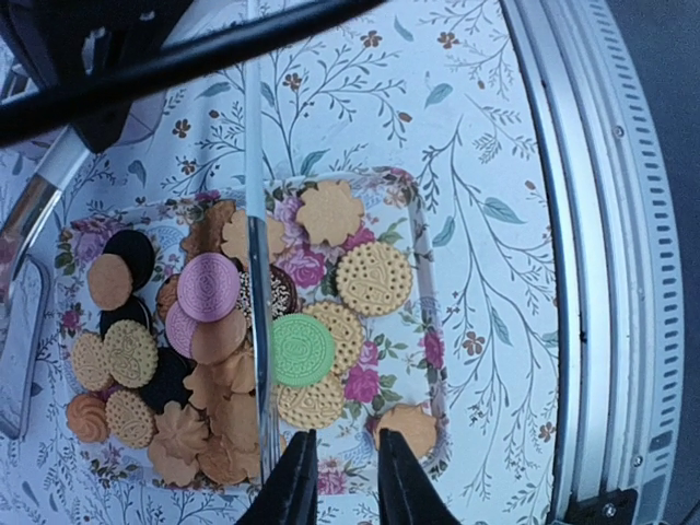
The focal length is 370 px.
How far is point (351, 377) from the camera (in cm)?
23.4
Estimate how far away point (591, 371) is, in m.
0.228
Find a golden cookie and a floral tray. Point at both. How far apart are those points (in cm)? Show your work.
Golden cookie: pixel (375, 276), depth ~ 23.1 cm
Floral tray: pixel (399, 369), depth ~ 23.4 cm
Gap in the image plane ~ 6.3 cm
Depth gap = 23.4 - 23.1 = 0.3 cm
Straight-line distance = sqrt(gap in the image plane**2 + depth gap**2) = sqrt(6.3**2 + 0.3**2) = 6.3 cm
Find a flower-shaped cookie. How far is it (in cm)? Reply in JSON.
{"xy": [183, 432], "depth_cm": 21.1}
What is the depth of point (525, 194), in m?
0.245
